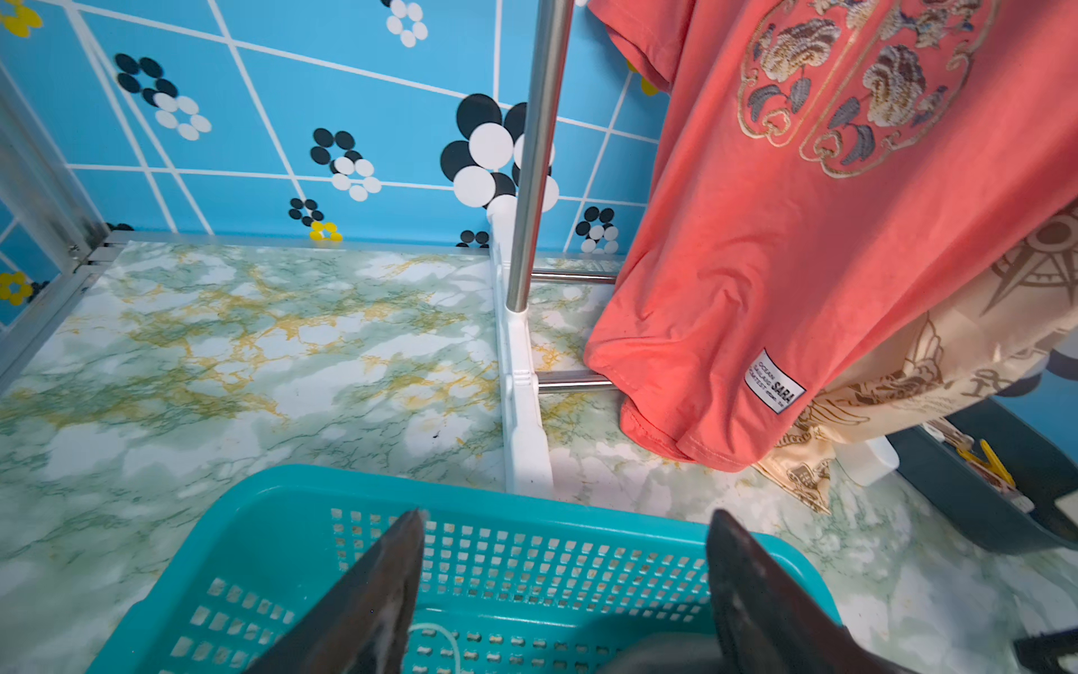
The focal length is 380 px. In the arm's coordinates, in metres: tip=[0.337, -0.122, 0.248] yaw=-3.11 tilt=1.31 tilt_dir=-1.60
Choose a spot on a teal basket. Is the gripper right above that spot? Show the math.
Teal basket: at (552, 581)
Spot straight below the gripper: (472, 672)
Offset right in the picture ≈ 0.043 m
Offset up in the picture ≈ 0.040 m
Picture right, in the arm's axes = (cos(yaw), sin(yaw)) = (cos(-3.11), sin(-3.11)) = (-1.000, -0.032)
Picture up, in the arm's axes = (-sin(yaw), cos(yaw)) = (0.032, -1.000)
Move = offset right × picture right + offset up × picture up = 0.043 × (-1.000, -0.032) + 0.040 × (0.032, -1.000) = (-0.042, -0.041) m
Target = tip + move = (0.337, -0.122) + (-0.042, -0.041) = (0.295, -0.163) m
Length of the move = √((-0.042)² + (-0.041)²) = 0.059 m
Lined up (within 0.02 m)? 0.059 ≥ 0.02, so no
